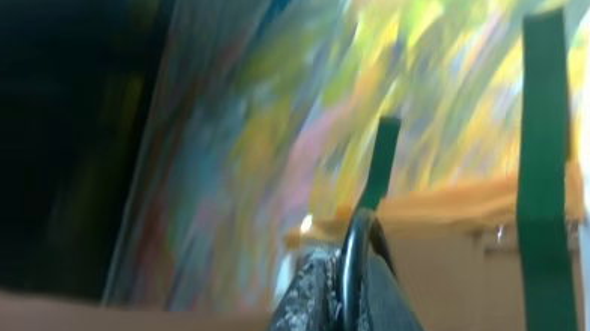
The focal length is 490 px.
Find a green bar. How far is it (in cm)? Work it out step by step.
Pixel: (539, 208)
Edge pixels: (518, 192), (563, 190)
Size in pixels = √((563 - 518)² + (192 - 190)²) = 45 px
True size ≈ 4.1 cm
Distance = focal length × true size / size in pixels = 490 × 4.1 / 45 = 44.6 cm
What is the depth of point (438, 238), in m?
0.516
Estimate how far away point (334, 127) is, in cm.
74.4
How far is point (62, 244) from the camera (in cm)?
175.1
